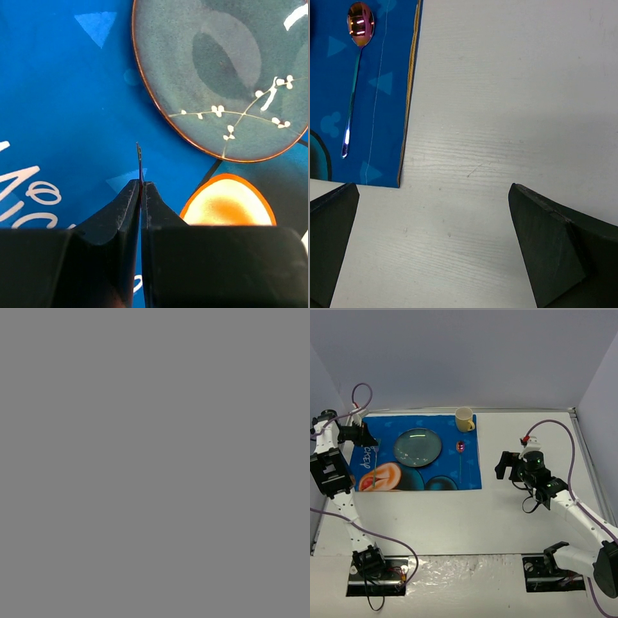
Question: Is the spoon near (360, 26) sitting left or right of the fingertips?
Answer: left

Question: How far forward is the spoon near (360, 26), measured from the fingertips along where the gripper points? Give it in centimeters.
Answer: 26.0 cm

